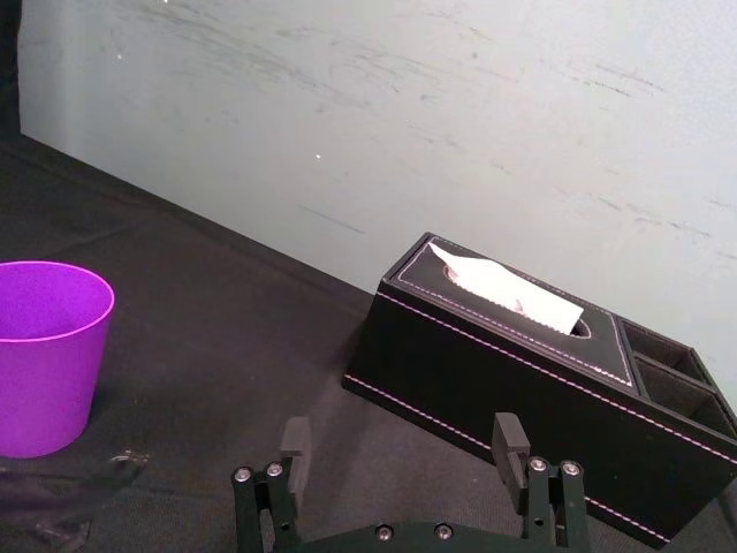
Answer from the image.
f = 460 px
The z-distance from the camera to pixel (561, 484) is 15 centimeters.
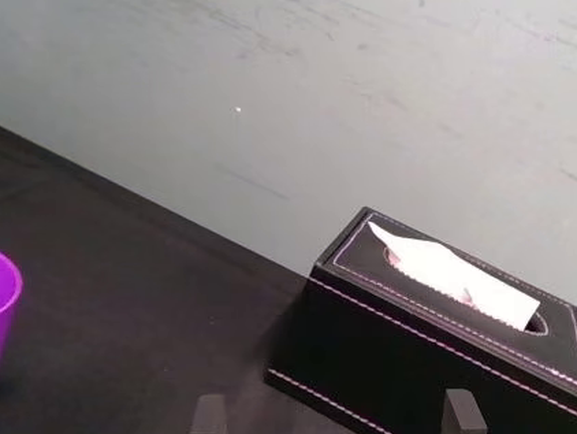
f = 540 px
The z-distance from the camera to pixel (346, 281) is 31 centimeters.
